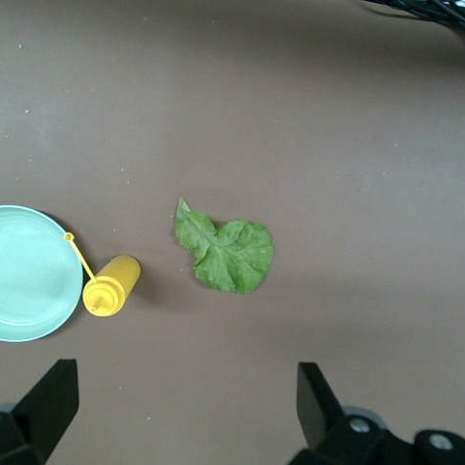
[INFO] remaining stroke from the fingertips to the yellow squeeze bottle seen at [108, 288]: 24.7 centimetres
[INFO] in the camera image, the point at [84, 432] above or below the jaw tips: below
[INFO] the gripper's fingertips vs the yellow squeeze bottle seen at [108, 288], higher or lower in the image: lower
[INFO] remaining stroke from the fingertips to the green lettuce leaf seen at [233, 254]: 39.9 centimetres
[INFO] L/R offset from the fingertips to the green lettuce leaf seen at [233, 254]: right by 4.2 centimetres
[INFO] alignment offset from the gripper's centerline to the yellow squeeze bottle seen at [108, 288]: left by 10.4 centimetres / down by 2.8 centimetres
